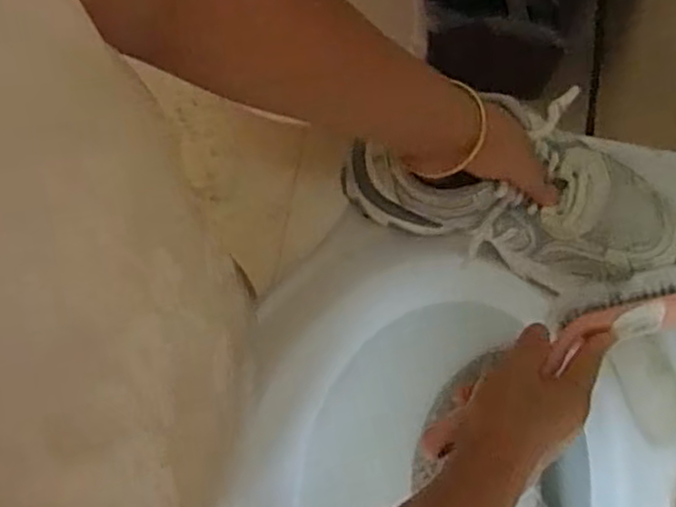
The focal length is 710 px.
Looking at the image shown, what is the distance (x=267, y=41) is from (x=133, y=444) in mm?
215

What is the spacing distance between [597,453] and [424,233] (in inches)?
8.36

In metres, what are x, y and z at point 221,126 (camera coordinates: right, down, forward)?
(-0.216, -0.235, 1.307)

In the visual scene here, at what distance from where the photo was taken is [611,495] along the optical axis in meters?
0.526

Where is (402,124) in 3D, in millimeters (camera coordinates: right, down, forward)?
(38, -76, 411)

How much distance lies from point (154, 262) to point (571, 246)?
325 mm

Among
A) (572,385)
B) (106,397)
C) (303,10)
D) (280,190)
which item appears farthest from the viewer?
(280,190)

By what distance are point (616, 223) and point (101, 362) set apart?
1.222 feet

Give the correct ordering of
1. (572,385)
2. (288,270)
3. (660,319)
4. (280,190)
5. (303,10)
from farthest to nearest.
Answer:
(280,190) → (288,270) → (660,319) → (572,385) → (303,10)

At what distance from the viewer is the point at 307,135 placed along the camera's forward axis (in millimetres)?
1293

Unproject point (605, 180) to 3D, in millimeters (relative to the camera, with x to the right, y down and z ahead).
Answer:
(183, -50, 475)

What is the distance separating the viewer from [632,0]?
1.056 m

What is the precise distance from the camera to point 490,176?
1.488 ft

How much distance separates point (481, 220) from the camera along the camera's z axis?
18.45 inches

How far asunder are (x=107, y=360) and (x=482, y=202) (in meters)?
0.303

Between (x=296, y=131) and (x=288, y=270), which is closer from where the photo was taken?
(x=288, y=270)

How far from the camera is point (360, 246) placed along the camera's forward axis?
53.3 cm

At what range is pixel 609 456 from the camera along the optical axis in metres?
0.530

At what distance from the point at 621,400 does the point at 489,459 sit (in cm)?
20.5

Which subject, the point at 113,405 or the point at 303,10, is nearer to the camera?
the point at 113,405

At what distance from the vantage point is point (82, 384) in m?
0.203

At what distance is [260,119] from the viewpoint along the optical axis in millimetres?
1297

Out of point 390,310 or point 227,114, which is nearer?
point 390,310
